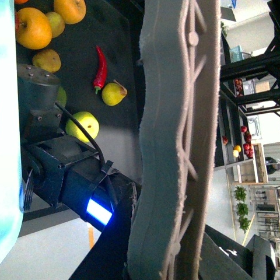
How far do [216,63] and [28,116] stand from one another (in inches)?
8.98

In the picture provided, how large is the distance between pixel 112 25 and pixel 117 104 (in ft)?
0.955

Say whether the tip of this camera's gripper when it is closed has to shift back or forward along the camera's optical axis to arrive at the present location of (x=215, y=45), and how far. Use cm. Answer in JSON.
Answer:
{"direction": "back", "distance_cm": 3.4}

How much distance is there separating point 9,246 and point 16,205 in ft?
0.129

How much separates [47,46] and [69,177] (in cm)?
44.8

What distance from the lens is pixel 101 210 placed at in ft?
0.736

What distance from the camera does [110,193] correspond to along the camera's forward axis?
8.73 inches

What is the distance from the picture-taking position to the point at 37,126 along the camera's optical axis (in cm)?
25.5

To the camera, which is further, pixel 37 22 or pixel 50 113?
pixel 37 22

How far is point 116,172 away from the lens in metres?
0.253

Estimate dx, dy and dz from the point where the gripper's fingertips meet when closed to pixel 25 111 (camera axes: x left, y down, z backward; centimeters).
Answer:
(12.5, -5.3, -14.1)

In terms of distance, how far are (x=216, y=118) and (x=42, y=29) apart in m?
0.527

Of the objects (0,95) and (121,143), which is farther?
(121,143)

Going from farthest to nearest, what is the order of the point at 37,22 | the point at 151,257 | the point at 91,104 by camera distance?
the point at 91,104 > the point at 37,22 > the point at 151,257

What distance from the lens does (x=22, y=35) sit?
470 mm

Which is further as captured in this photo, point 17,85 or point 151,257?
point 17,85

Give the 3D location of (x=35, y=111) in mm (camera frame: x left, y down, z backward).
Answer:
(112, -30, -241)

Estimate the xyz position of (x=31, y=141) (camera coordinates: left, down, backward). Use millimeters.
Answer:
(123, 1, -256)

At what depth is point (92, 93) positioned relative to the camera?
69.3cm

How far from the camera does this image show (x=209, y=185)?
6.7cm

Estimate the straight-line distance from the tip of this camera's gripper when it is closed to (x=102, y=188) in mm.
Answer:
138

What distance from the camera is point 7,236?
21.6 cm

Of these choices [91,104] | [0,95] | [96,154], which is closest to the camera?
[0,95]

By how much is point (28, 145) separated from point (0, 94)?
68 millimetres

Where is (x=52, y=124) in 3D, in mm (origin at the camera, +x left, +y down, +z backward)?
(99, -18, -257)

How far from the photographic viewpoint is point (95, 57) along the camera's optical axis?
726 mm
